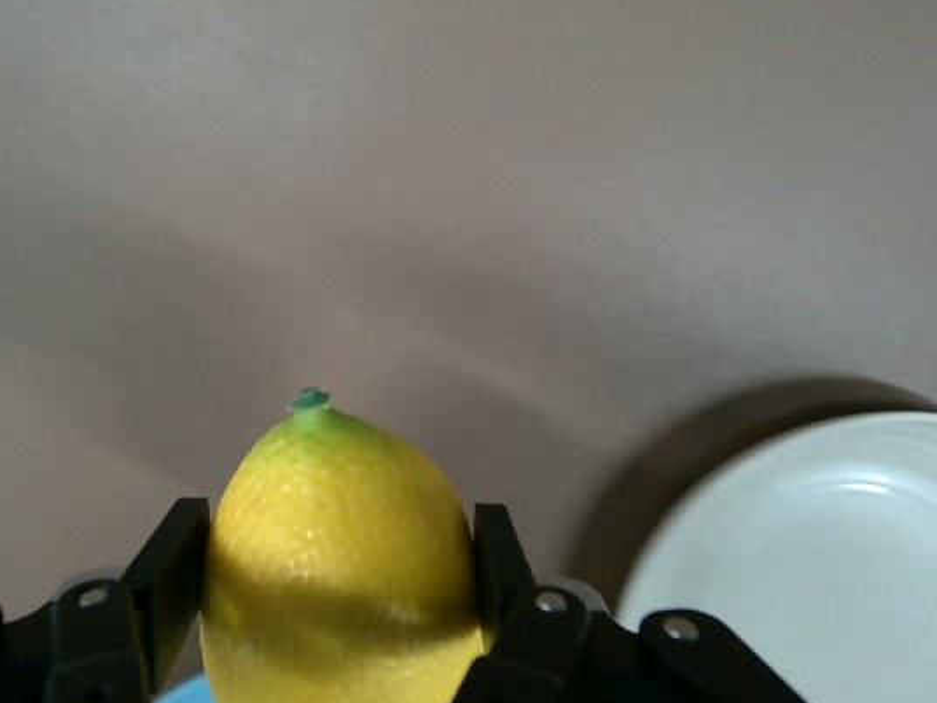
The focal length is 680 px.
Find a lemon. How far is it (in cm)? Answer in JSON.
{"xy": [340, 572], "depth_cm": 12.4}
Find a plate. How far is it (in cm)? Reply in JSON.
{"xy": [803, 542], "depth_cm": 26.5}
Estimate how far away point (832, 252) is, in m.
0.25
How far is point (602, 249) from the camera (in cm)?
25.1
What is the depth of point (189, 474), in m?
0.27
